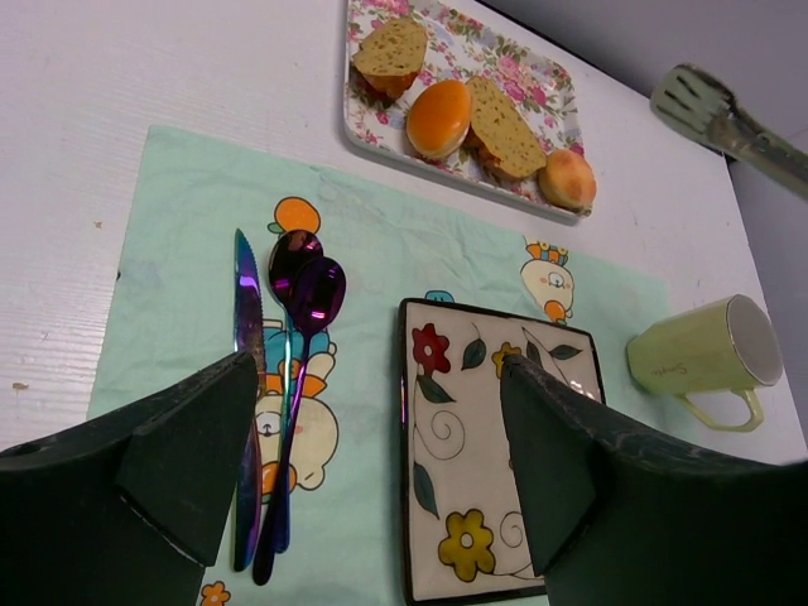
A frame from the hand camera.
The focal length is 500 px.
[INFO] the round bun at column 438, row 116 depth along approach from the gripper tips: 311 mm
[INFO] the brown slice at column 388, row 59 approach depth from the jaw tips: 353 mm
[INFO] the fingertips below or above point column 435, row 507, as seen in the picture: above
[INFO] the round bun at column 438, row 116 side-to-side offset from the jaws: 41 mm to the right
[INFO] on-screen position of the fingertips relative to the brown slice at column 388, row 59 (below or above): below
